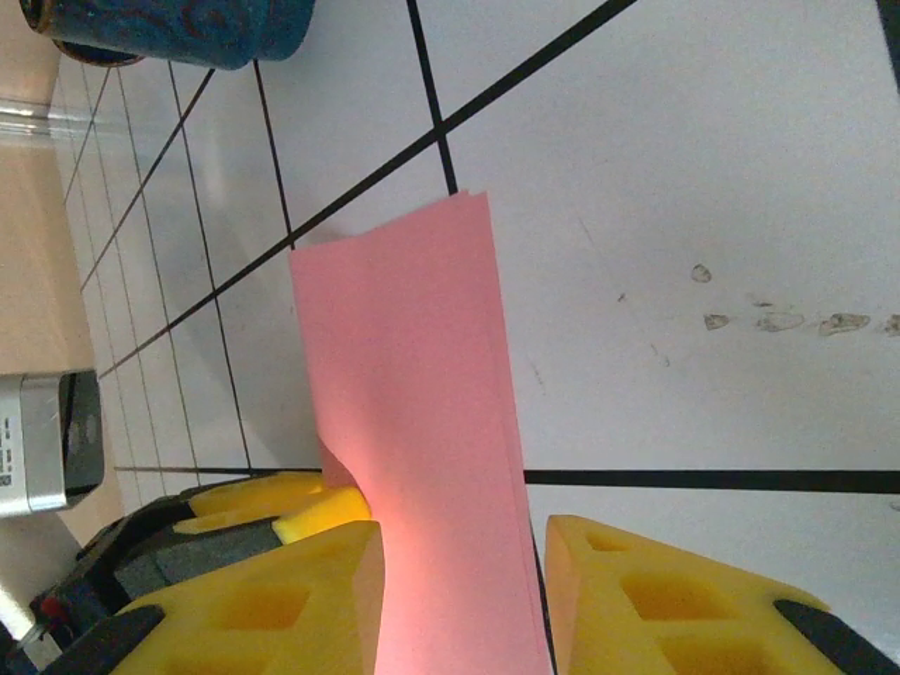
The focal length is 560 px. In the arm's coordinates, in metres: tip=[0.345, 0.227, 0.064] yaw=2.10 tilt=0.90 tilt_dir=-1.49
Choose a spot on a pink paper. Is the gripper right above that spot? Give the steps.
Pink paper: pixel (398, 301)
Going straight down, the gripper lands at: (632, 472)
Gap right in the image ≈ -0.084 m
Gap up in the image ≈ 0.038 m
Image right, in the arm's axes = (cos(yaw), sin(yaw)) = (cos(2.10), sin(2.10)) = (-0.505, 0.863)
Image up, in the arm's axes = (-sin(yaw), cos(yaw)) = (-0.863, -0.505)
Move = gap right * image right + gap up * image up = -0.084 * (-0.505, 0.863) + 0.038 * (-0.863, -0.505) = (0.010, -0.092) m
Goal = tip + move = (0.345, 0.227) + (0.010, -0.092) = (0.355, 0.135) m
Distance to move = sqrt(0.010^2 + (-0.092)^2) = 0.093 m
Lined up (within 0.02 m)? 0.093 >= 0.02, so no
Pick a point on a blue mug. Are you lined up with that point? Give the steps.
Blue mug: pixel (214, 34)
Going straight down, the gripper lands at: (632, 472)
Gap right in the image ≈ -0.128 m
Gap up in the image ≈ 0.126 m
Image right, in the arm's axes = (cos(yaw), sin(yaw)) = (cos(2.10), sin(2.10)) = (-0.505, 0.863)
Image up, in the arm's axes = (-sin(yaw), cos(yaw)) = (-0.863, -0.505)
Move = gap right * image right + gap up * image up = -0.128 * (-0.505, 0.863) + 0.126 * (-0.863, -0.505) = (-0.044, -0.174) m
Goal = tip + move = (0.345, 0.227) + (-0.044, -0.174) = (0.301, 0.053) m
Distance to move = sqrt((-0.044)^2 + (-0.174)^2) = 0.179 m
Lined up (within 0.02 m)? 0.179 >= 0.02, so no
